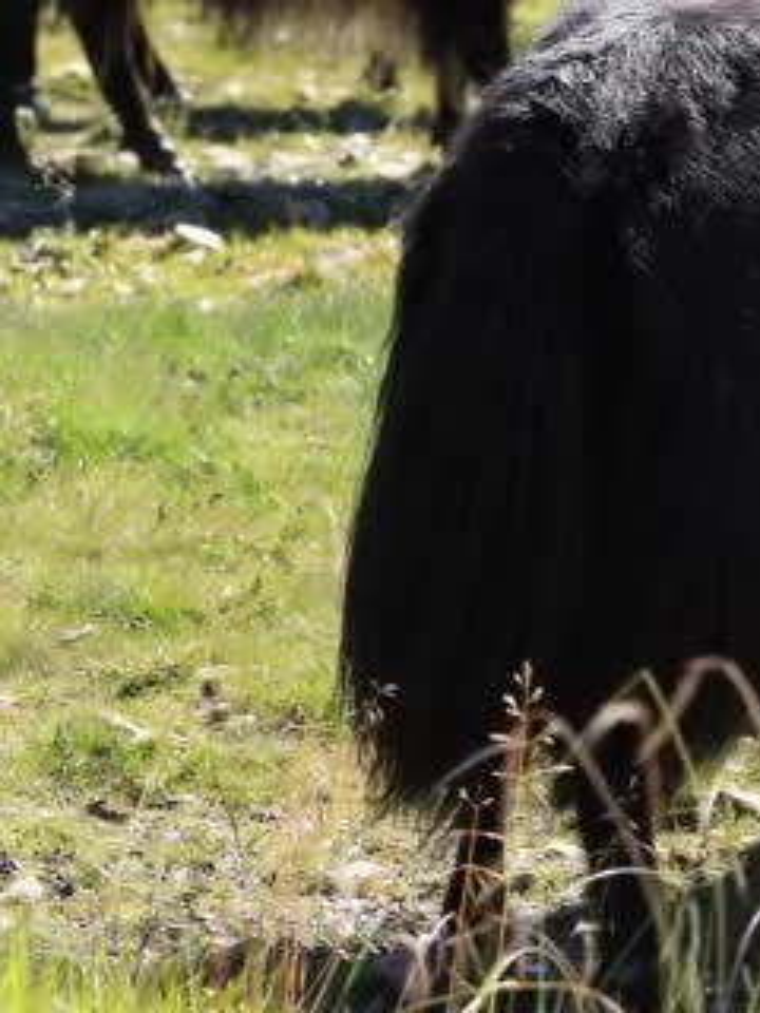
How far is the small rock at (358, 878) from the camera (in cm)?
1114.8
